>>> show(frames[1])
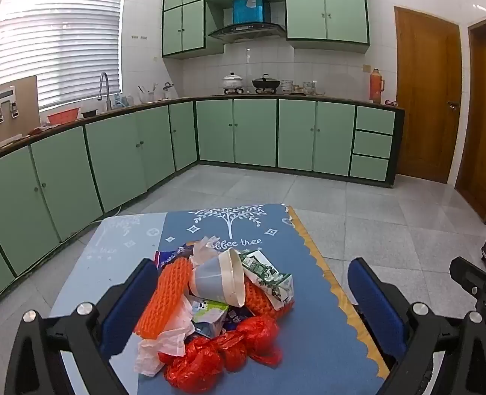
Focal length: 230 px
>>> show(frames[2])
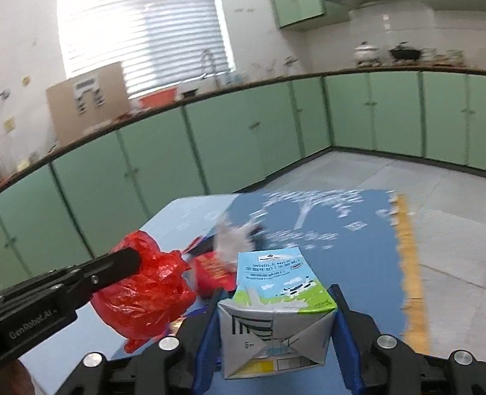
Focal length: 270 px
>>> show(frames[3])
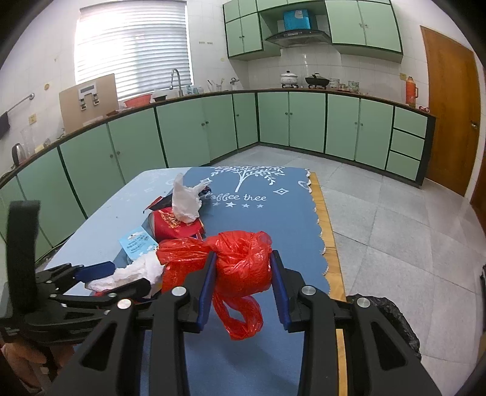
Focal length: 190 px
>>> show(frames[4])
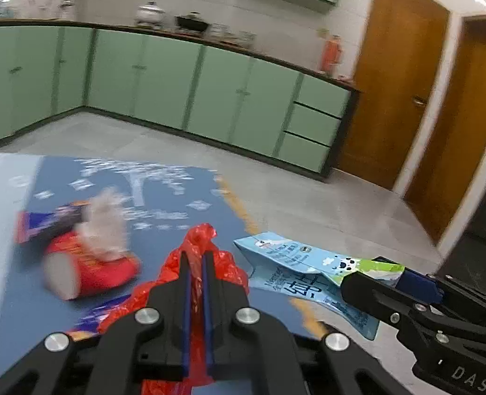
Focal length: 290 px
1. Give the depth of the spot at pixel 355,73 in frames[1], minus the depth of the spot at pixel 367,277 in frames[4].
186.6 centimetres
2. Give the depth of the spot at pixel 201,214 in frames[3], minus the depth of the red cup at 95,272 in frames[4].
9.6 centimetres
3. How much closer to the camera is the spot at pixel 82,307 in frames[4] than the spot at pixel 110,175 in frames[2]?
117.0 centimetres
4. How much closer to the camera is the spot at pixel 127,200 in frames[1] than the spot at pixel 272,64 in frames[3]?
44.1 centimetres
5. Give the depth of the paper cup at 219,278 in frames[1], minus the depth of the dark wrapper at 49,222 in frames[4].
5.8 centimetres
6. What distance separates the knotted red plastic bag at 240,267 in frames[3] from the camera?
10.5 centimetres
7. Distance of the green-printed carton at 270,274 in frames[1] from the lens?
31.3 centimetres
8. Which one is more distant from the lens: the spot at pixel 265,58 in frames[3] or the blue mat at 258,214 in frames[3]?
the spot at pixel 265,58 in frames[3]
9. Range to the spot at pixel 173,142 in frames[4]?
201.6 centimetres
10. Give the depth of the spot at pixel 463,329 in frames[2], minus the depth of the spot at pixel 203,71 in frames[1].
-211.8 centimetres
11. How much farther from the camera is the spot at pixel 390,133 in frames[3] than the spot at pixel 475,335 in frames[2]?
75.6 centimetres
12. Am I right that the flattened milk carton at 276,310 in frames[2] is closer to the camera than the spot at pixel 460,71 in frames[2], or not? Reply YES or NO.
YES
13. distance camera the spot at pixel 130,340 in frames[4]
6.2 centimetres
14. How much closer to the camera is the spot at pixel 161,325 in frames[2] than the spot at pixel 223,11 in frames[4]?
199.0 centimetres
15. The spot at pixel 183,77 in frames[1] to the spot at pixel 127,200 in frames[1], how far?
198.9 centimetres
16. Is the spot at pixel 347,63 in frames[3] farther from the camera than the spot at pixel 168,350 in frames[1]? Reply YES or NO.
YES
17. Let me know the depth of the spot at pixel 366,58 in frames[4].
220.1 centimetres
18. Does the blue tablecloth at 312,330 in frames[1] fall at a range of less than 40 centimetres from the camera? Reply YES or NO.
YES
